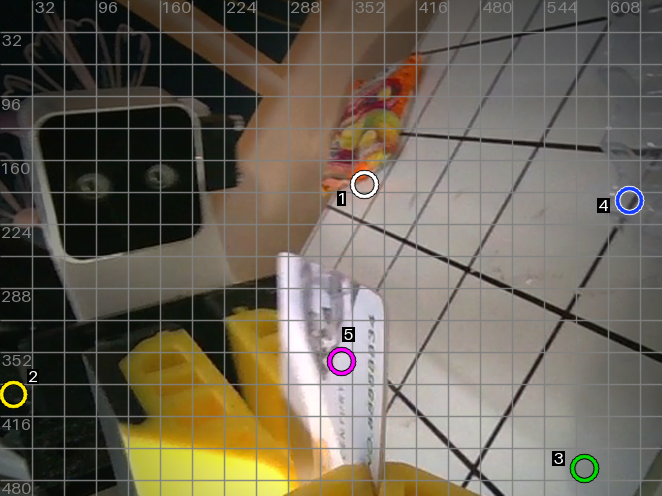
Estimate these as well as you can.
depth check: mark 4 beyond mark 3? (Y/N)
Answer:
Y
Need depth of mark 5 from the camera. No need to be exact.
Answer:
97 millimetres
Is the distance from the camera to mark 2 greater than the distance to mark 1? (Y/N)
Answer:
N
